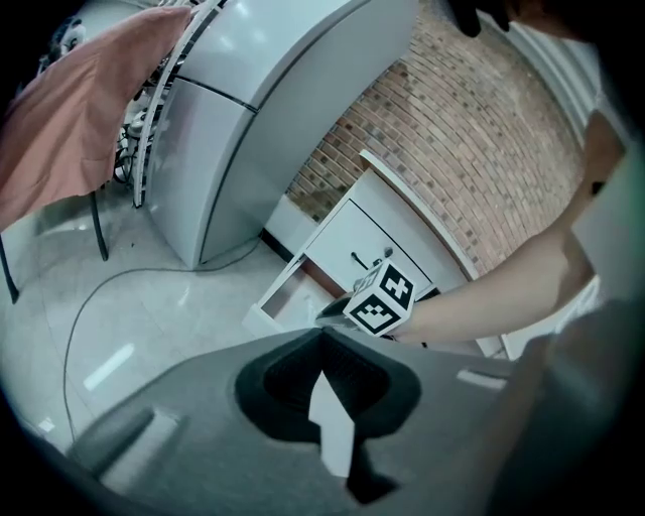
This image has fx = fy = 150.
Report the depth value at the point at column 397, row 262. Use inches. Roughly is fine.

roughly 14 in

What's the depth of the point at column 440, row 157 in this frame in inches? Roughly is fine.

roughly 25 in

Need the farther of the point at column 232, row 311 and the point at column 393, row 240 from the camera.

the point at column 232, row 311

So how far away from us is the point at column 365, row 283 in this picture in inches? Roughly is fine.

roughly 9 in

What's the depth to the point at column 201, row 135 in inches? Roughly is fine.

roughly 12 in

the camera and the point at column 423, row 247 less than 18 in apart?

yes

